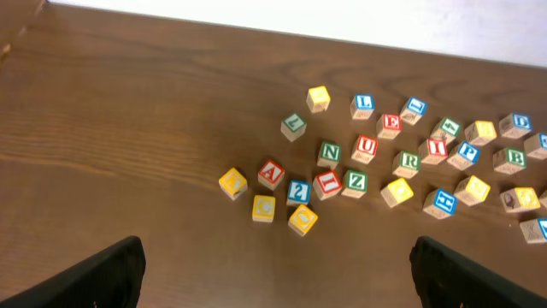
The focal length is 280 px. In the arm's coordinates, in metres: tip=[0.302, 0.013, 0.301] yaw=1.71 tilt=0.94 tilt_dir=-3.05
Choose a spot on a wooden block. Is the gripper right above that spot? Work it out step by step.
Wooden block: pixel (472, 191)
Where the gripper would land: (258, 288)
Offset right in the image ~ 0.314 m
Offset up in the image ~ 0.132 m
Image right, in the arm's axes = (cos(yaw), sin(yaw)) = (cos(1.71), sin(1.71)) = (-0.139, 0.990)
Image up, in the arm's axes = (-sin(yaw), cos(yaw)) = (-0.990, -0.139)
Move = offset right * image right + offset up * image up = 0.314 * (-0.139, 0.990) + 0.132 * (-0.990, -0.139) = (-0.174, 0.293) m
Target = tip + move = (0.302, 0.013) + (-0.174, 0.293) = (0.128, 0.306) m
Length of the move = sqrt((-0.174)**2 + 0.293**2) = 0.341 m
Lined up (within 0.02 m)? 0.341 >= 0.02, so no
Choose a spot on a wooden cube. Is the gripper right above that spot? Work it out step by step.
Wooden cube: pixel (441, 201)
Where the gripper would land: (258, 288)
Offset right in the image ~ 0.262 m
Offset up in the image ~ 0.115 m
Image right, in the arm's axes = (cos(yaw), sin(yaw)) = (cos(1.71), sin(1.71)) = (-0.139, 0.990)
Image up, in the arm's axes = (-sin(yaw), cos(yaw)) = (-0.990, -0.139)
Move = offset right * image right + offset up * image up = 0.262 * (-0.139, 0.990) + 0.115 * (-0.990, -0.139) = (-0.150, 0.243) m
Target = tip + move = (0.302, 0.013) + (-0.150, 0.243) = (0.152, 0.256) m
Length of the move = sqrt((-0.150)**2 + 0.243**2) = 0.286 m
Lined up (within 0.02 m)? 0.286 >= 0.02, so no
